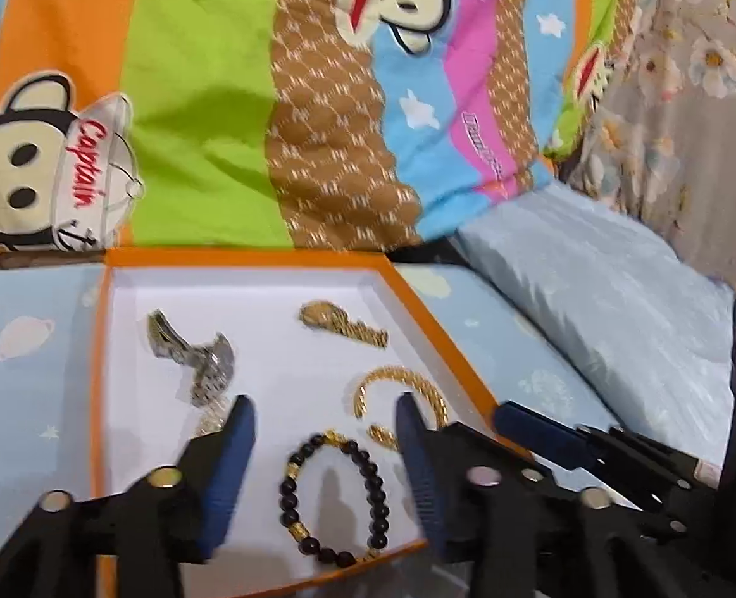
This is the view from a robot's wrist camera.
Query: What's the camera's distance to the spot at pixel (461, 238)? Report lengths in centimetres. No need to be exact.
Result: 42 cm.
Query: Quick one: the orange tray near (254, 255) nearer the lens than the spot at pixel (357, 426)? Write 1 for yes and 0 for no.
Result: 0
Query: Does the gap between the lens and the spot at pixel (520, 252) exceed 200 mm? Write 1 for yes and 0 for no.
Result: 1
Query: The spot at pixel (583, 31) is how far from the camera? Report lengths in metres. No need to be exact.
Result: 0.64 m.
